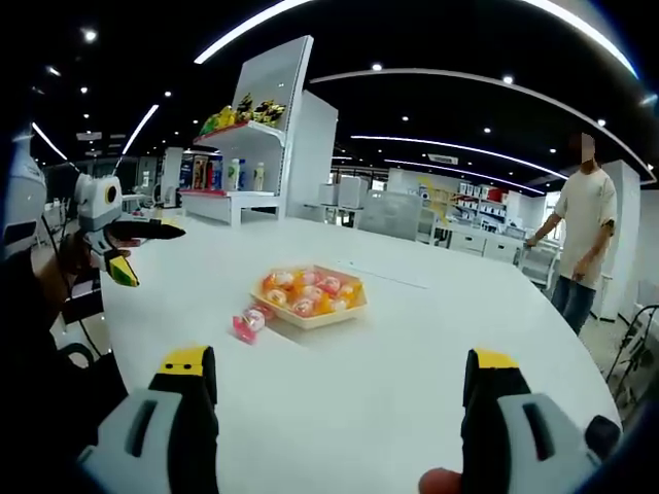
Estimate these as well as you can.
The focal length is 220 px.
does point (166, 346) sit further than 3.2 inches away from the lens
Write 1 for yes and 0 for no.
1
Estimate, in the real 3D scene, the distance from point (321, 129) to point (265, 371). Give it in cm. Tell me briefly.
Straight-line distance, point (321, 129) to point (265, 371): 363 centimeters.
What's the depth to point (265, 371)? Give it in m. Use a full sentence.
The estimated depth of point (265, 371) from the camera is 0.22 meters.
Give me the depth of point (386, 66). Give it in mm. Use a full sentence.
Relative to the camera, point (386, 66) sits at a depth of 2046 millimeters.
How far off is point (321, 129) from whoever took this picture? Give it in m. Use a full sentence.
From the viewpoint of this photo, point (321, 129) is 3.17 meters away.
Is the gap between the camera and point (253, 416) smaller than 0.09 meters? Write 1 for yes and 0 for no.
0
